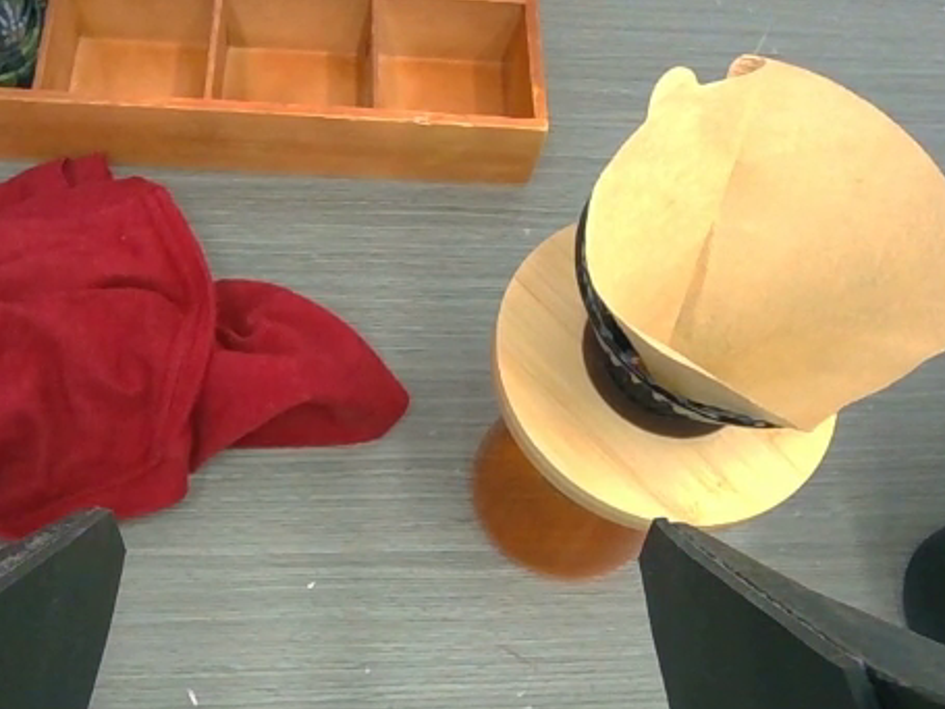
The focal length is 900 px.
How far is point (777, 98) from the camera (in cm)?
25.6
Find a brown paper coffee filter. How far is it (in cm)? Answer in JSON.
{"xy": [777, 227], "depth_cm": 27.6}
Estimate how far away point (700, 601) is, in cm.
12.1
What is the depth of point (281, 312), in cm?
41.8
